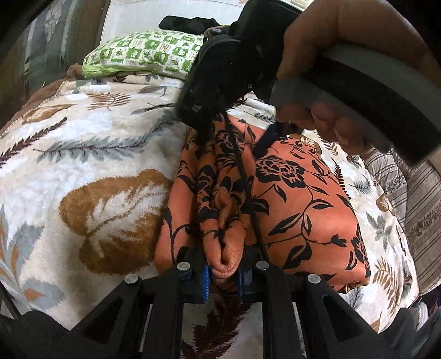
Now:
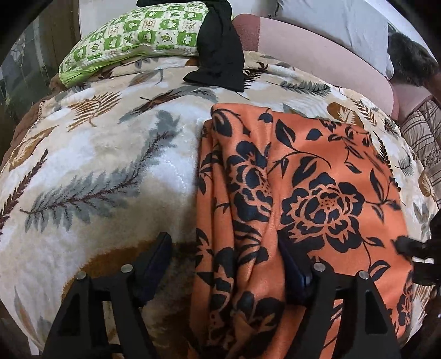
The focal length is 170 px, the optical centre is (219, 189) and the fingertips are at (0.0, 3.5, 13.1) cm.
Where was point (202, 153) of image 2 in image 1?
[189, 136]
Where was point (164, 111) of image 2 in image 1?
[168, 110]
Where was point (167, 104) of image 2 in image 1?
[171, 108]
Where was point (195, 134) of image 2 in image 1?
[185, 127]
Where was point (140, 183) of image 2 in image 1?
[145, 146]
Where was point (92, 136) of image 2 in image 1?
[110, 116]
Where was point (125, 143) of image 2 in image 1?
[137, 125]
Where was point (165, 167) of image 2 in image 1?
[165, 138]
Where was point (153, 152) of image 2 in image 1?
[158, 129]
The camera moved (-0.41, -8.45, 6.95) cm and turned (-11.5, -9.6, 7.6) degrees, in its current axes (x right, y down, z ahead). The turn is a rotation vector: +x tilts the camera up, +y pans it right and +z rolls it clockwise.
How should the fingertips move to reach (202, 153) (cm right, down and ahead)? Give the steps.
Same point in image 1: (189, 136)
Lens distortion: small
Corrected for the turn = (189, 136) rotated by (11.5, 9.6, -7.6) degrees = (207, 100)
Parallax in y = 100 - 153 = -53 px
Pixels from centre = 100 - 189 = -89 px
Depth = (focal length * move down - pixels from centre * move ahead) / parallax = (170 * (-8.45) - (-89) * 6.95) / (-53) = (-1436.5 - (-618.55)) / (-53) = -817.95 / (-53) = 15.4 cm
Right of the camera = (x - centre x) * depth / focal length = (202 - 219) * 15.4 / 170 = -1.5 cm
Down from the camera = (y - centre y) * depth / focal length = (153 - 189) * 15.4 / 170 = -3.3 cm
From the fingertips = (right, down, depth) - fingertips = (-1.5, -3.3, 15.4) - (0.0, 3.5, 13.1) = (-1.5, -6.8, 2.3) cm
Between the fingers? no
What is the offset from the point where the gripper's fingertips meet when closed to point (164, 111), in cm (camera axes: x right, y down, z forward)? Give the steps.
Same point in image 1: (168, 110)
Lens distortion: too large to triangulate
Estimated depth: about 16.1 cm
Right of the camera: about -5.9 cm
Down from the camera: about -8.3 cm
From the fingertips = (right, down, depth) - fingertips = (-5.9, -8.3, 16.1) - (0.0, 3.5, 13.1) = (-5.9, -11.8, 3.0) cm
Between the fingers? no
